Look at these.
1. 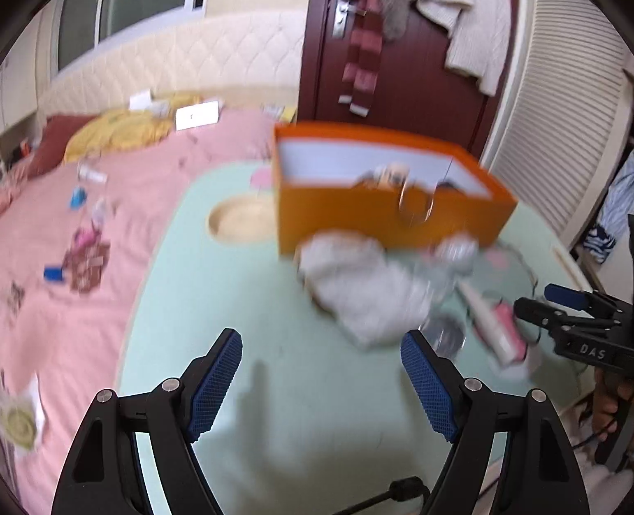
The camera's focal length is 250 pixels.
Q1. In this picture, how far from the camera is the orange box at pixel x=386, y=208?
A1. 0.177 m

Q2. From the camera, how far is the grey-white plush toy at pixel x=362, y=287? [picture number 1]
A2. 0.144 m

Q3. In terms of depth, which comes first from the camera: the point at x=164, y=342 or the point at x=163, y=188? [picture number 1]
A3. the point at x=164, y=342

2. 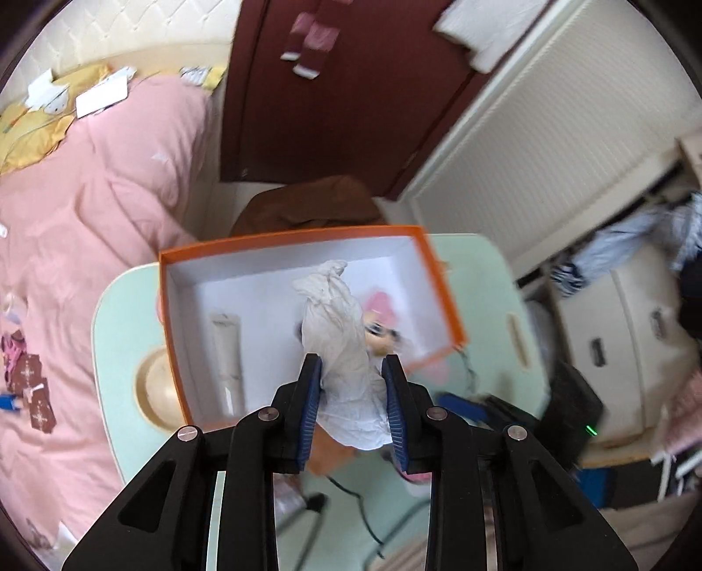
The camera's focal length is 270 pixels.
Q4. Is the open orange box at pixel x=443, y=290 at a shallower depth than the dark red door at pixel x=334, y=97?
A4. yes

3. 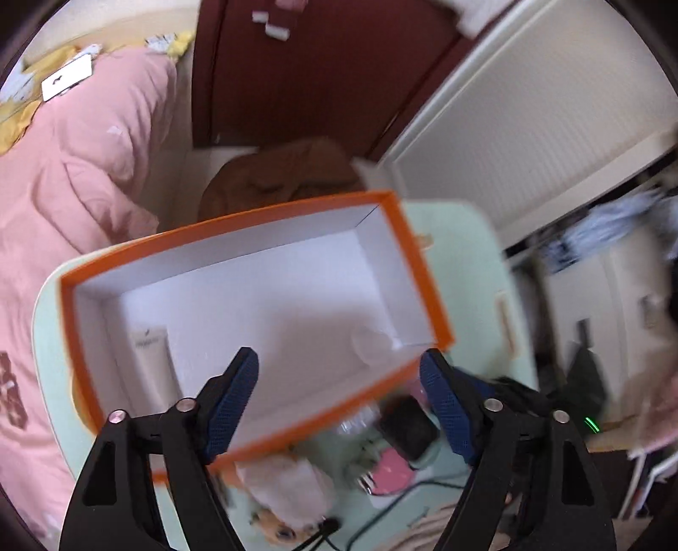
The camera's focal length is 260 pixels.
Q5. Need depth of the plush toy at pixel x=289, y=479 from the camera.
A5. 0.129 m

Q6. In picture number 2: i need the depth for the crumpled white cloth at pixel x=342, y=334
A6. 0.121 m

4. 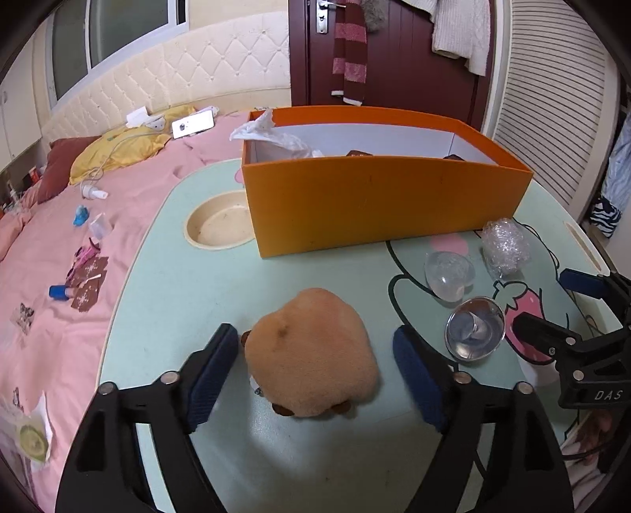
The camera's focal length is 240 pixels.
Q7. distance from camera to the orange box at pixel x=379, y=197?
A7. 0.136 m

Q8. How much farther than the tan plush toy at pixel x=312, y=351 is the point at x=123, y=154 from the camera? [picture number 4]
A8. 0.483 m

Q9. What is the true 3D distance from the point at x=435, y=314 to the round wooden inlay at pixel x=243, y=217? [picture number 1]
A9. 0.198 m

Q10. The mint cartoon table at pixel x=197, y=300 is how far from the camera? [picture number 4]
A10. 0.136 m

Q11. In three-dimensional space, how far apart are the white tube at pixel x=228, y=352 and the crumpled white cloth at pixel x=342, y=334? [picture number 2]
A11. 0.116 m

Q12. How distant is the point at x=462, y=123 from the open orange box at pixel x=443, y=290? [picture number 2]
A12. 0.904 m

